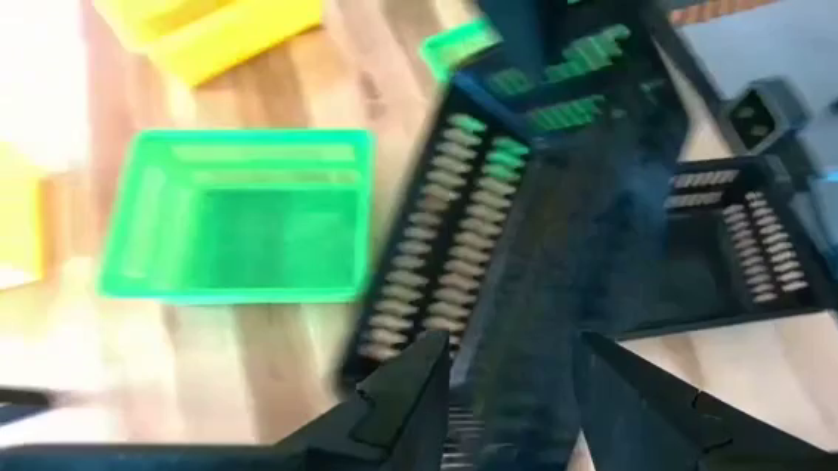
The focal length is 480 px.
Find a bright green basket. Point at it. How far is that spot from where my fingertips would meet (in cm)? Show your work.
Where the fingertips would meet: at (520, 353), depth ≈ 11.0 cm
Bright green basket: at (241, 216), depth ≈ 35.3 cm
Ahead = object depth − fingertip depth = 35.3 − 11.0 = 24.3 cm
Right of the fingertips ≈ -18.4 cm
Down from the fingertips ≈ -5.9 cm
Total distance = √(ahead² + right² + down²) = √(24.3² + (-18.4)² + (-5.9)²) = 31.0 cm
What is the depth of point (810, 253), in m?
0.309
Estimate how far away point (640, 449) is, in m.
0.073
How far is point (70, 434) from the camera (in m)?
0.295
